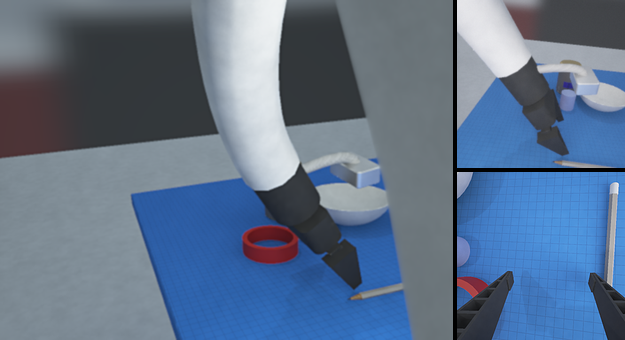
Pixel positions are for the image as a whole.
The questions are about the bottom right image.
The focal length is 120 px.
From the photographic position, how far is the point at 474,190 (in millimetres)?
184

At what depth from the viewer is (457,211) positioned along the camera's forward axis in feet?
0.612

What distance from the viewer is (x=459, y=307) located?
0.170m

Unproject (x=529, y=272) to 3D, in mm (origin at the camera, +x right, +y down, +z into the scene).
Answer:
(-13, 20, 154)

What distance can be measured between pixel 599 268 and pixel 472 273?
0.164 meters

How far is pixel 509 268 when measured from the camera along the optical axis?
6.32 inches

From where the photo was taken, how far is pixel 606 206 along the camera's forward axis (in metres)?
0.142

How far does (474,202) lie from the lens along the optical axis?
0.182 metres

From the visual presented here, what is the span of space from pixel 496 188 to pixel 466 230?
7.3 cm

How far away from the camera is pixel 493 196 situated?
0.177 metres

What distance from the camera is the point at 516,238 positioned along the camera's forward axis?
0.534 feet

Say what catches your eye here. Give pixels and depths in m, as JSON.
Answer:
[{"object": "pencil", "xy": [611, 233], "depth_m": 0.130}]

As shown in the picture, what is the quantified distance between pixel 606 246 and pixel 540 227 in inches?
3.30

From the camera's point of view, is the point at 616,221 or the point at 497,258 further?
the point at 497,258

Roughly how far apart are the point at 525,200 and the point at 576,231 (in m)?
0.081

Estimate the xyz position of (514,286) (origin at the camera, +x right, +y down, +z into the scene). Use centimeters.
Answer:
(-3.3, 3.9, 15.7)
